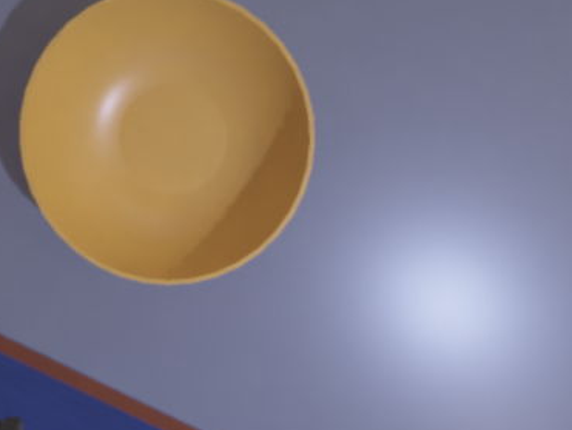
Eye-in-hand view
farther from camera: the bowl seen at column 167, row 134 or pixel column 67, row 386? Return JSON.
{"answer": "pixel column 67, row 386"}

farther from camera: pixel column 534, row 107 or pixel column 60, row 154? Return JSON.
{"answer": "pixel column 534, row 107"}

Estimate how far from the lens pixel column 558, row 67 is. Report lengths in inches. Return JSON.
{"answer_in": 18.0}

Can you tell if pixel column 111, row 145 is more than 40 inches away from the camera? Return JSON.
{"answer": false}

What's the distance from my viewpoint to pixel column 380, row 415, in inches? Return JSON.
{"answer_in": 18.9}

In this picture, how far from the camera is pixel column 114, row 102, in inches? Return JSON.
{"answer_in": 16.5}

